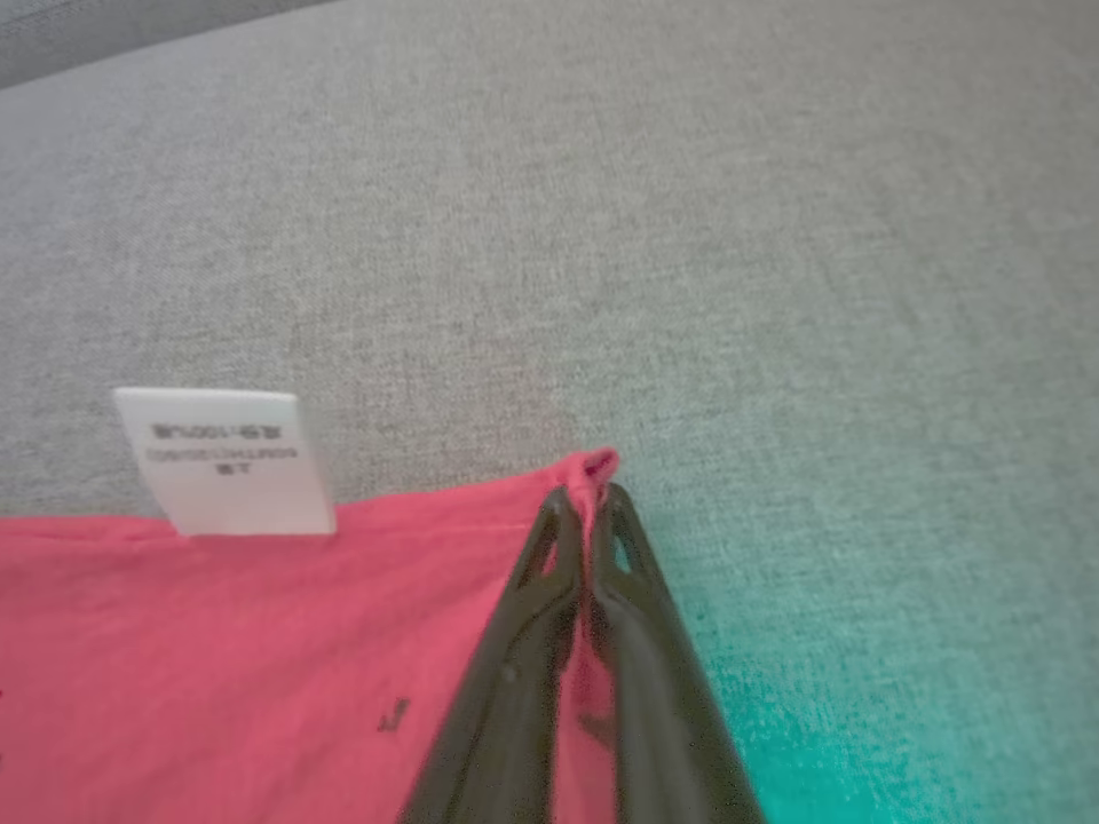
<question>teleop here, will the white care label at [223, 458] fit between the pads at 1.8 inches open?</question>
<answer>yes</answer>
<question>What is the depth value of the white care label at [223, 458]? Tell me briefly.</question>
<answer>3.6 inches or so.</answer>
